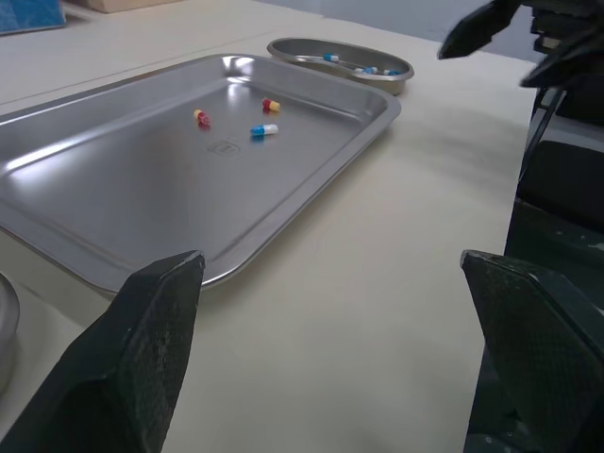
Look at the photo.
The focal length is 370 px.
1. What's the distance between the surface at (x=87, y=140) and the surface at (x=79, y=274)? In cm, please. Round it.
~17 centimeters
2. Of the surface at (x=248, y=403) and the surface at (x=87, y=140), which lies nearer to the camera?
the surface at (x=248, y=403)
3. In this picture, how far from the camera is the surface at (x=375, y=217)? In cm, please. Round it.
~24 centimeters
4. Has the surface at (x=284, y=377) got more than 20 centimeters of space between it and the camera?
no
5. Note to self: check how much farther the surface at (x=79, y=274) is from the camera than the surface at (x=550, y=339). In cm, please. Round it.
~7 centimeters
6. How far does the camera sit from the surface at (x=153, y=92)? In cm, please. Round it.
~32 centimeters
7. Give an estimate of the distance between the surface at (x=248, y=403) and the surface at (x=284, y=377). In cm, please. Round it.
~2 centimeters
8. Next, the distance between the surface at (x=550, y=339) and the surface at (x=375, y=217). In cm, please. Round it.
~17 centimeters
